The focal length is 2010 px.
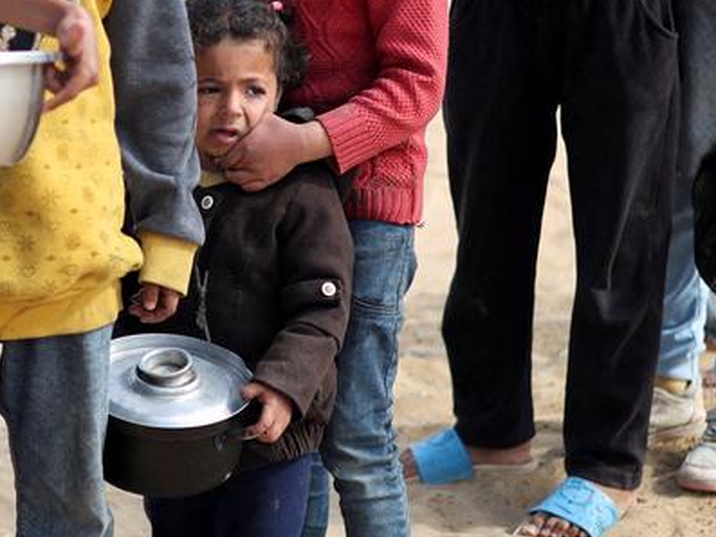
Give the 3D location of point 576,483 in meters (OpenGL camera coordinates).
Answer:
(0.52, -0.52, -4.92)

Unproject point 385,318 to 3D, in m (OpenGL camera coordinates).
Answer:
(0.05, -0.10, -3.96)

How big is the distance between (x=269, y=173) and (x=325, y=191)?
153 mm

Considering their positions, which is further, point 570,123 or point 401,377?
point 401,377

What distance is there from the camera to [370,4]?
3875 mm

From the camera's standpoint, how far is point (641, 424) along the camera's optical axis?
4.95 meters

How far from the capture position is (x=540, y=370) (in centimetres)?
619

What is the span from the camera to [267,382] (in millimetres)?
3613

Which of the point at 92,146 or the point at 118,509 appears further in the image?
the point at 118,509

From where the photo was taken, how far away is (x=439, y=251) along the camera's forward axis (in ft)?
24.4

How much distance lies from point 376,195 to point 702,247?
791 millimetres

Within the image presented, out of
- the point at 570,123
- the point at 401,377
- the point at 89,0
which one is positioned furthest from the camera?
the point at 401,377

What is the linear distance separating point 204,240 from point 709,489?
191 cm

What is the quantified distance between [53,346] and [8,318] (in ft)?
0.36

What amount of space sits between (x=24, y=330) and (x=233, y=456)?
18.3 inches

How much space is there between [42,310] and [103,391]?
7.9 inches

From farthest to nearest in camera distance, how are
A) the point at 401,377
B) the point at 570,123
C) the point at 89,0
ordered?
the point at 401,377 → the point at 570,123 → the point at 89,0

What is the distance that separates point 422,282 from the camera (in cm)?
711

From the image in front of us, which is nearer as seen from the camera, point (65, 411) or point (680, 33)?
point (65, 411)

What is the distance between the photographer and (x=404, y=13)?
385cm

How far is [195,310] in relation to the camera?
12.4 feet

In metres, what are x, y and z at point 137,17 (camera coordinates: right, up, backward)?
(-0.37, 0.43, -3.38)

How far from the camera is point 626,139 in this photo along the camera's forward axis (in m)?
4.68
